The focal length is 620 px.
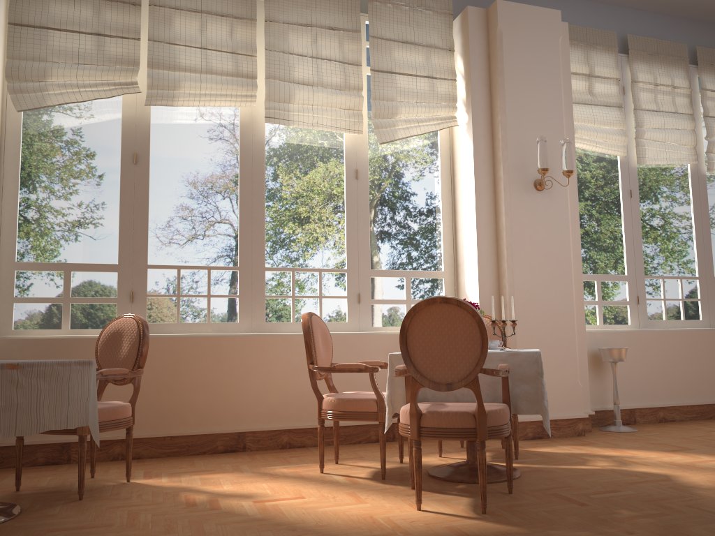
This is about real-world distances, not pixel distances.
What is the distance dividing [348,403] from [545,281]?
7.03 feet

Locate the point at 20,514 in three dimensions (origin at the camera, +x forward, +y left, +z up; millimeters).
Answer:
(2755, 1499, -1065)

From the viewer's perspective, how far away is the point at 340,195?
4895 mm

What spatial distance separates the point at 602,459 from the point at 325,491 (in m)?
1.80

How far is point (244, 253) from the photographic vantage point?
4597mm

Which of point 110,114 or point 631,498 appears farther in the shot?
point 110,114

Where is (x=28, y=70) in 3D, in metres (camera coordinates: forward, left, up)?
(4.07, 2.16, 1.35)

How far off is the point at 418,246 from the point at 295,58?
5.75ft

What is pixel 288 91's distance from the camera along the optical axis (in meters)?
4.63

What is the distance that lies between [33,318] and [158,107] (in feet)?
5.64

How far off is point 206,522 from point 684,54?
242 inches

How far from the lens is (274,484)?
3.26 m

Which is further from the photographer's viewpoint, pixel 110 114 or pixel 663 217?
pixel 663 217

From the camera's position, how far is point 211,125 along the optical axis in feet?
15.2

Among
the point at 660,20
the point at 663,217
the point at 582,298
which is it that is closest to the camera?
the point at 582,298

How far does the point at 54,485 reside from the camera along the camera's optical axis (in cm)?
334

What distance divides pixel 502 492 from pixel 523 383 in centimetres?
54

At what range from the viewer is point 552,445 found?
4332 mm

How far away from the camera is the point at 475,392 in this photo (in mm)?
2636

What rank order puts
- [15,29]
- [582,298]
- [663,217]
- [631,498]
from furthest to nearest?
[663,217] → [582,298] → [15,29] → [631,498]

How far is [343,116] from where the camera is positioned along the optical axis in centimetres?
477

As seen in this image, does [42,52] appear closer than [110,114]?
Yes

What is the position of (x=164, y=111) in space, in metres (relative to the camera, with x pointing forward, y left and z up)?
(4.54, 1.42, 1.21)
